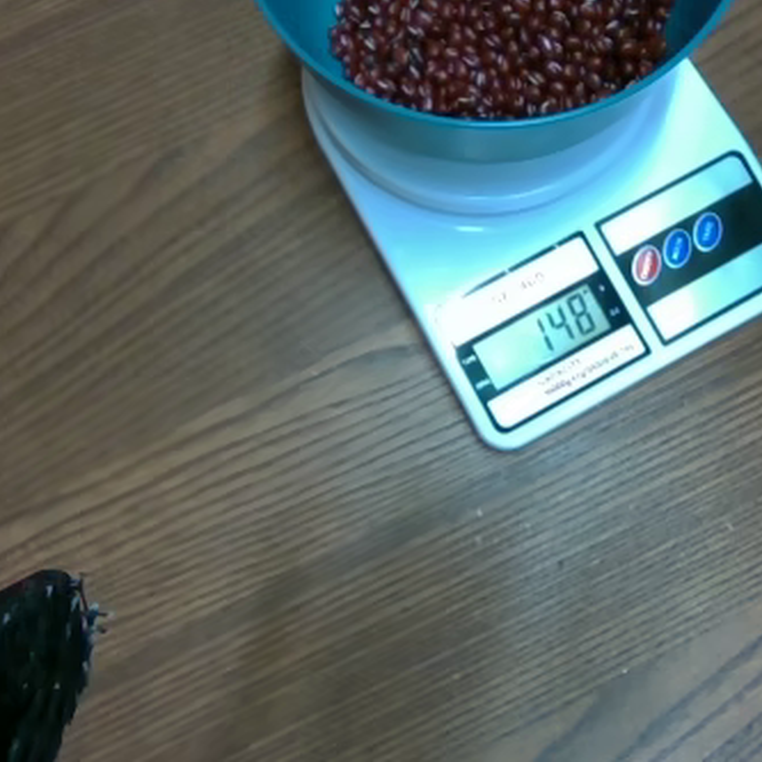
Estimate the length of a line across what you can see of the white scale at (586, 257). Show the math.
Real size: about 15.1 cm
Opposite edges: (391, 271), (712, 95)
Size in the image = sqrt((712 - 391)^2 + (271 - 95)^2) = 366 px
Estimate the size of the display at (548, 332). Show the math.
Real size: about 5.1 cm
Opposite edges: (486, 367), (598, 305)
Size in the image = sqrt((598 - 486)^2 + (367 - 305)^2) = 128 px
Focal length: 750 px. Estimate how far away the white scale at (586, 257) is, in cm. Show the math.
Distance = focal length * real size / size in the image = 750 * 15.1 / 366 = 30.9 cm
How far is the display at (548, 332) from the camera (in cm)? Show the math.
Distance = focal length * real size / size in the image = 750 * 5.1 / 128 = 29.9 cm
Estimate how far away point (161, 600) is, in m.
0.291
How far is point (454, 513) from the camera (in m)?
0.295
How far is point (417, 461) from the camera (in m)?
0.300
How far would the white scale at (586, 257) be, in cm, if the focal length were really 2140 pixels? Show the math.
Distance = focal length * real size / size in the image = 2140 * 15.1 / 366 = 88.3 cm
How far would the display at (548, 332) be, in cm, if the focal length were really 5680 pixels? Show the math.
Distance = focal length * real size / size in the image = 5680 * 5.1 / 128 = 226.3 cm
